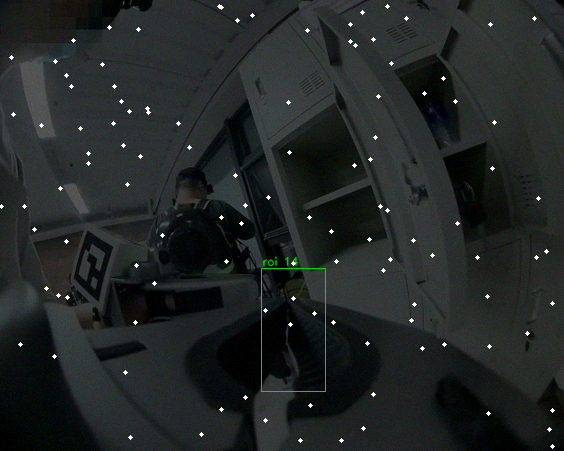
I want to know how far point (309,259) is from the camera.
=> 49 cm
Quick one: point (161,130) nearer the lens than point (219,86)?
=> No
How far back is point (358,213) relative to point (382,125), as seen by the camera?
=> 58 cm
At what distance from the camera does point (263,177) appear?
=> 169 cm
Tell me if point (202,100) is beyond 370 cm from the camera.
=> No
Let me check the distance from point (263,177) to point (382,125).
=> 160 cm
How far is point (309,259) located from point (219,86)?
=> 200 cm
